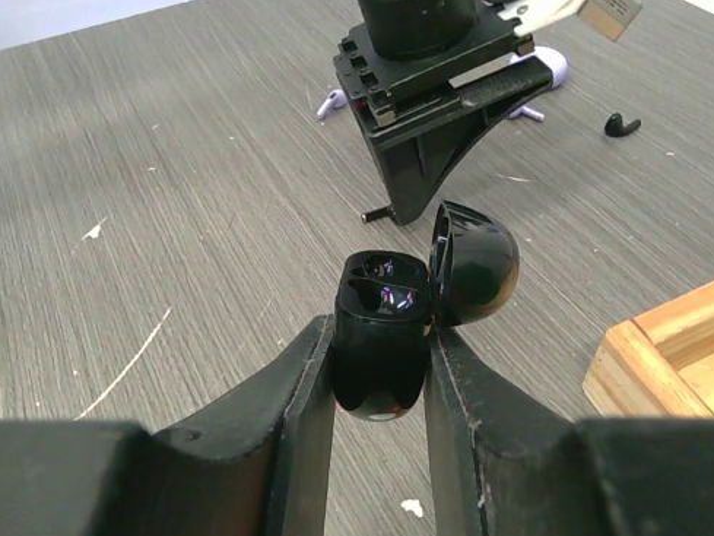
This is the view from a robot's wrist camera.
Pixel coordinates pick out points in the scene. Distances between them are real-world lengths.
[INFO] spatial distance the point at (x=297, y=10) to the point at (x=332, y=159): 258 mm
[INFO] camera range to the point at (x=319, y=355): 115 mm
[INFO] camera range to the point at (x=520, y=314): 325 mm
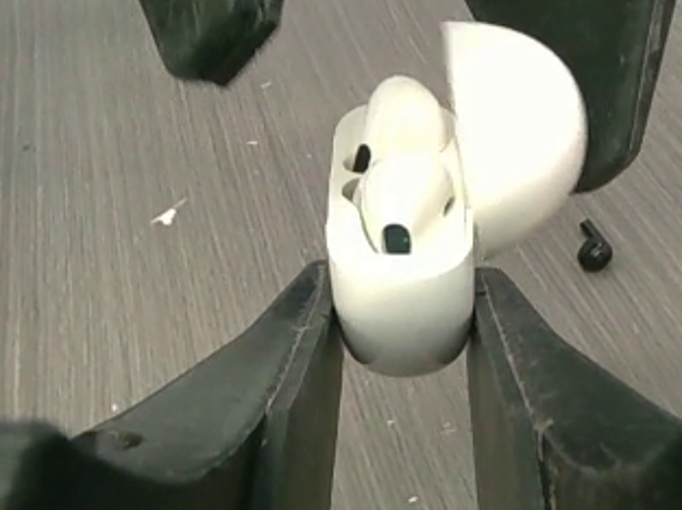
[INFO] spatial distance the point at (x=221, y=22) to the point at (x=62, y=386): 316 mm
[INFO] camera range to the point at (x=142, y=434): 78 mm
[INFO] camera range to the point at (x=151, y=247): 426 mm
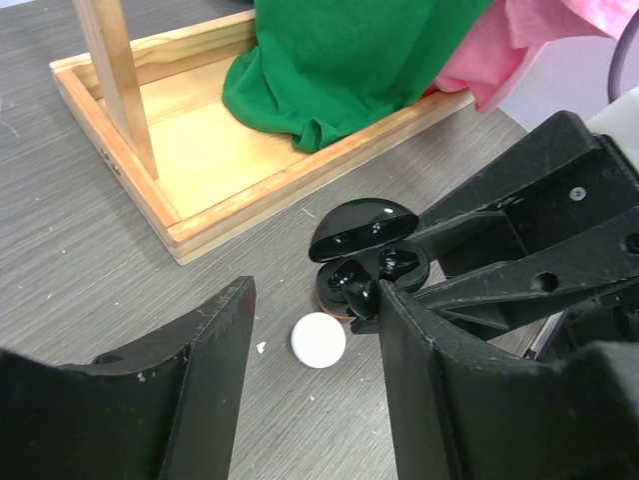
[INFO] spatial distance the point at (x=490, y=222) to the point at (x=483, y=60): 303 mm
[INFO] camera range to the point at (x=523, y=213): 183 mm
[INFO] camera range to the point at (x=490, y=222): 186 mm
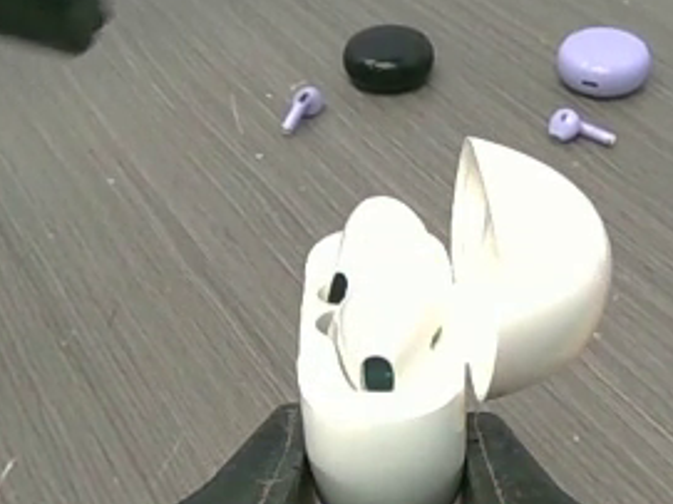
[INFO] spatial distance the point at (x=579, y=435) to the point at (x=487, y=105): 221 mm
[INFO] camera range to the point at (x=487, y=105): 513 mm
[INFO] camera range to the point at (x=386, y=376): 112 mm
